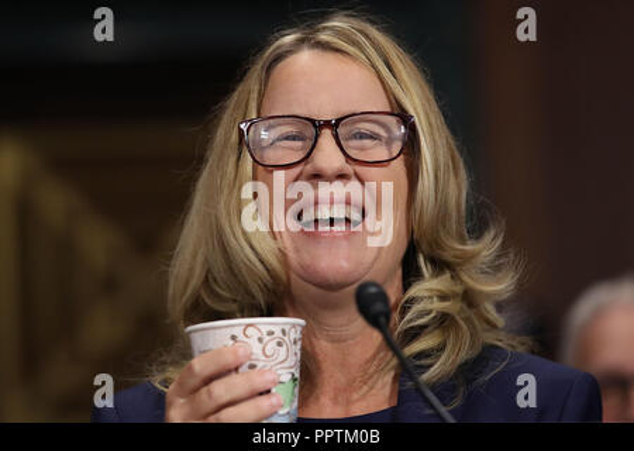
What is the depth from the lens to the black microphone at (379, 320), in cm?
319.4
